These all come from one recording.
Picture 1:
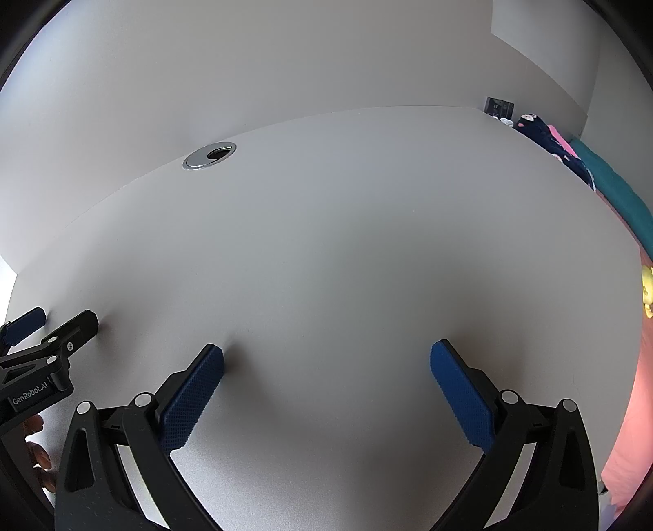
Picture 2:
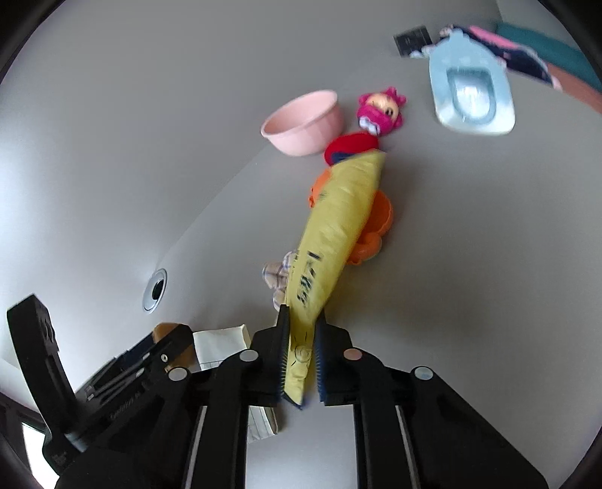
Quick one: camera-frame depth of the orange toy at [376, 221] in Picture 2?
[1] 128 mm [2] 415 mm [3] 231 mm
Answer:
1
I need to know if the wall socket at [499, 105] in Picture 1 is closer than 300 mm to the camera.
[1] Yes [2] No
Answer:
2
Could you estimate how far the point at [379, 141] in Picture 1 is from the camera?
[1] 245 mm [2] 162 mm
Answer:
1
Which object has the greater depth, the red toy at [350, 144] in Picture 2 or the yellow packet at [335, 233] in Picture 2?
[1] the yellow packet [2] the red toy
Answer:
2
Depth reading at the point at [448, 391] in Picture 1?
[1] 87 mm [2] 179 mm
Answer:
1
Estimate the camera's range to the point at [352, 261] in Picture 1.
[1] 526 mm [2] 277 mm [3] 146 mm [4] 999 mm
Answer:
3
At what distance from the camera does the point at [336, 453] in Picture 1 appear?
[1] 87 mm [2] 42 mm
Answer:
1
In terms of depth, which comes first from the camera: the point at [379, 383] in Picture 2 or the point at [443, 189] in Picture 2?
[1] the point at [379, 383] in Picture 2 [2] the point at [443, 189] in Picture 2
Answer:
1
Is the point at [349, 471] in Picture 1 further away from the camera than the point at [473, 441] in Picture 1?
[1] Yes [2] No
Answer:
1
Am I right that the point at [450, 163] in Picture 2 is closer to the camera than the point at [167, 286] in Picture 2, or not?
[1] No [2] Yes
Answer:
2
